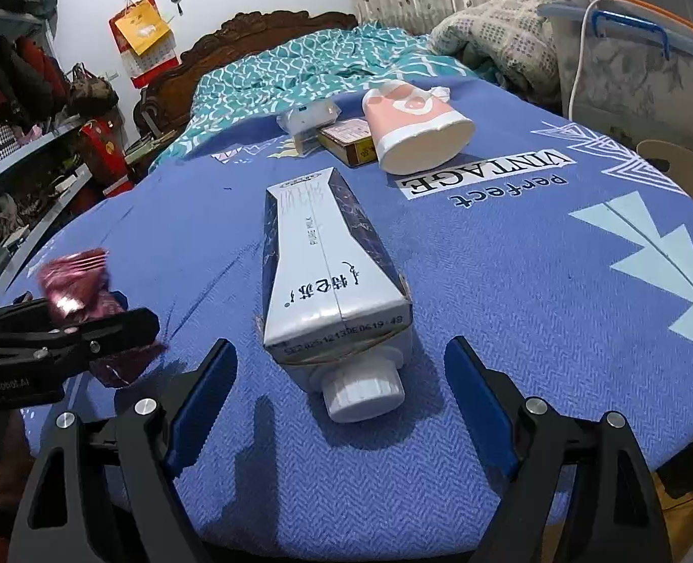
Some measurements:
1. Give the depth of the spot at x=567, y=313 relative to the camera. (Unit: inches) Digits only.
4.7
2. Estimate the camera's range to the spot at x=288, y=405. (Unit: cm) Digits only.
12.5
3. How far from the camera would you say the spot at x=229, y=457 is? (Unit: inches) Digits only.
4.4
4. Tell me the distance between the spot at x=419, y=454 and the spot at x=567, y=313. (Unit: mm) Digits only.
93
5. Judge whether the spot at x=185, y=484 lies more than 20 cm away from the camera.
No.
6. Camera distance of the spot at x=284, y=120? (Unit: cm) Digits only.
34.1
